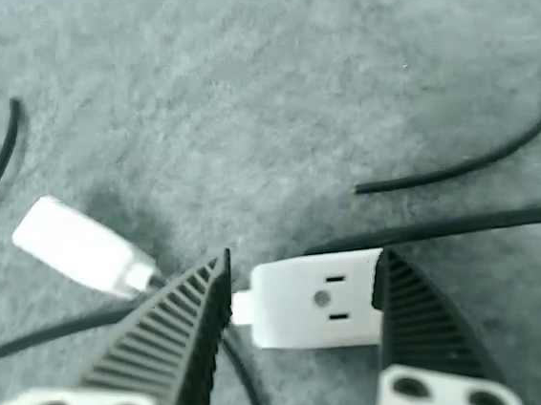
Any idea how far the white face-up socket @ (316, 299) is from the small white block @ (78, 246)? The distance separating the white face-up socket @ (316, 299) and the small white block @ (78, 246) is roughly 9.1 cm.
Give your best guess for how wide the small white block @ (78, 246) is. The width of the small white block @ (78, 246) is 2.3 cm.
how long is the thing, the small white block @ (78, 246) The span of the small white block @ (78, 246) along its longest direction is 5.7 cm.
